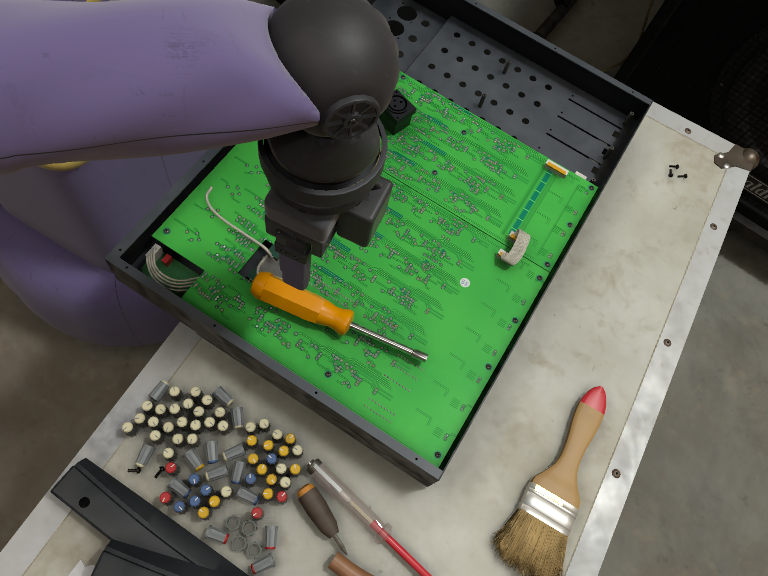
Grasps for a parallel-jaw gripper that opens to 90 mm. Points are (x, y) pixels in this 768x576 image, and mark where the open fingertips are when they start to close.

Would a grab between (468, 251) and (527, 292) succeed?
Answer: No

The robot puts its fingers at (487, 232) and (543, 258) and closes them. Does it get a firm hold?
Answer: Yes

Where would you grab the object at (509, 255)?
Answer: [[493, 238], [531, 262]]

